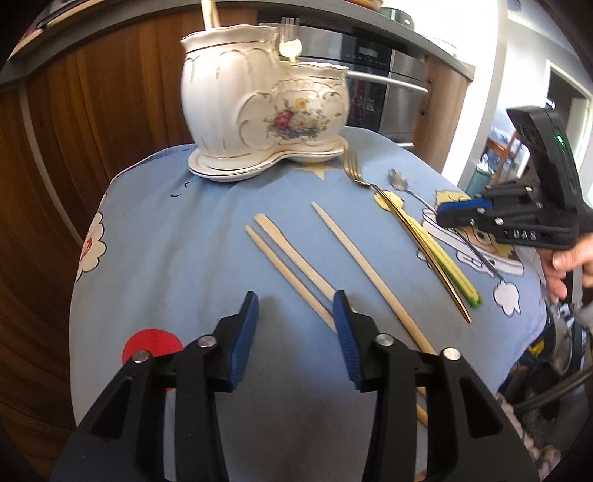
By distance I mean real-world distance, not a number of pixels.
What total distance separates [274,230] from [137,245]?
0.361ft

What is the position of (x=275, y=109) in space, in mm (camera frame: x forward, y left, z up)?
(174, 15, 116)

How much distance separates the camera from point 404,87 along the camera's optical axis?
18.98 inches

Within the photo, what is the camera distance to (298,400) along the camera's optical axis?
0.09 metres

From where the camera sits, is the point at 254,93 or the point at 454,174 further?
the point at 454,174

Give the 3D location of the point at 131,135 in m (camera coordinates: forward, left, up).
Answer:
(0.307, 0.300, 0.198)

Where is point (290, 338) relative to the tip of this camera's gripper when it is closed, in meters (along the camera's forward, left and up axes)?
(-0.016, 0.001, -0.016)

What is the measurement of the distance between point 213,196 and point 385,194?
0.16 m

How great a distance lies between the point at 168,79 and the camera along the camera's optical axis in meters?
0.28

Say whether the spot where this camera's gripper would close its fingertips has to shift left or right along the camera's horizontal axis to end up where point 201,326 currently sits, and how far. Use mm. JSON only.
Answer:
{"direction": "left", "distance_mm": 51}

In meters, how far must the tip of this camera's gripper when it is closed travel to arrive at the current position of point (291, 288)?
0.01

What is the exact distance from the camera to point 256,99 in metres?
0.15

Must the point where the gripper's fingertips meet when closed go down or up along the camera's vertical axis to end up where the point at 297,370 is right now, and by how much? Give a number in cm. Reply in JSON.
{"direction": "down", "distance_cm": 2.9}

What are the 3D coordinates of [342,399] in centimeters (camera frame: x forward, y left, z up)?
(9.1, -2.4, -7.7)

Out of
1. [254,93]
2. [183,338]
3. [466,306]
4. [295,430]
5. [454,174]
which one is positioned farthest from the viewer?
[454,174]

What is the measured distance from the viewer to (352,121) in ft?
1.81

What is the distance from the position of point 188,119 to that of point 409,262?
0.22m

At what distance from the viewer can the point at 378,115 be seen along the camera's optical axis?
0.57m

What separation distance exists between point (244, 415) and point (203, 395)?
0.165 ft

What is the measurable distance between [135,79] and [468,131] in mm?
1300

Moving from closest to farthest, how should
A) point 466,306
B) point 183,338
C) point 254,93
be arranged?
point 183,338
point 466,306
point 254,93

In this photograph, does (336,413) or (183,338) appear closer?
(336,413)

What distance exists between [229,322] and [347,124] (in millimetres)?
610

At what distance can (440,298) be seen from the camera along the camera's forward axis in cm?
13.3

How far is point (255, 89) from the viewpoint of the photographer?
0.486 feet

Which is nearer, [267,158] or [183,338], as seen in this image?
[183,338]

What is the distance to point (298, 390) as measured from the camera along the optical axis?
0.10m
